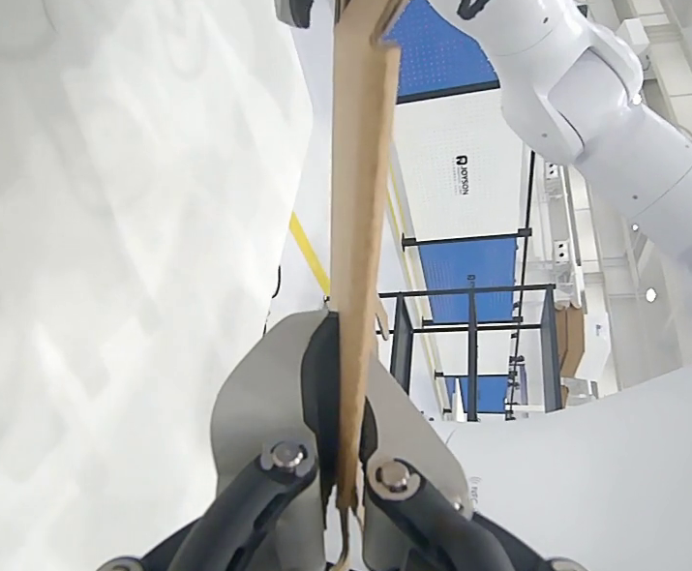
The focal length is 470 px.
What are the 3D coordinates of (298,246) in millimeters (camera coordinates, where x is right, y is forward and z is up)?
(-206, 2064, 167)

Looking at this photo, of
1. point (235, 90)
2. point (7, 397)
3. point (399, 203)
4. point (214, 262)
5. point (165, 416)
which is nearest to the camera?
point (7, 397)

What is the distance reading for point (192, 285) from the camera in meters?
0.35

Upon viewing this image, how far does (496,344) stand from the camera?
4321mm

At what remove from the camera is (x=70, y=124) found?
0.826ft

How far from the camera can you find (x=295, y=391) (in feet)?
0.35

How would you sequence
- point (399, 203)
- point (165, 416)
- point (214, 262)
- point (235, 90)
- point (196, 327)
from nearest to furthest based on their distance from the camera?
1. point (165, 416)
2. point (196, 327)
3. point (214, 262)
4. point (235, 90)
5. point (399, 203)

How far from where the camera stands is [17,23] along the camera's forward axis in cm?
22.4

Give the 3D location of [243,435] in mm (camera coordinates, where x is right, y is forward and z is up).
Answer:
(-23, 99, -33)

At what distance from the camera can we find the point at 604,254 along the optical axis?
5226 millimetres

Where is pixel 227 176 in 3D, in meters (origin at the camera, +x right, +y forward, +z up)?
(-0.103, 0.420, 0.094)

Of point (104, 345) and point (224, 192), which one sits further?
point (224, 192)

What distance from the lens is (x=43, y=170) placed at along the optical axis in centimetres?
23.2

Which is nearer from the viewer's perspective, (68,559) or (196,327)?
(68,559)

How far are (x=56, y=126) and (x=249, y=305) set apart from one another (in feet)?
0.76

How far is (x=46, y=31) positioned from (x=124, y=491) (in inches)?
9.80

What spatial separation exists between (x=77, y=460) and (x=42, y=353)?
0.06 m

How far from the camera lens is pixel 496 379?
455.1 cm

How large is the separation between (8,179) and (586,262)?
5810 millimetres

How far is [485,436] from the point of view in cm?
48.7

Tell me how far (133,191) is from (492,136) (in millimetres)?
3540

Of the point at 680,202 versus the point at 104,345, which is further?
the point at 680,202

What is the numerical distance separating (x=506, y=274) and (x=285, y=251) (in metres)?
2.51
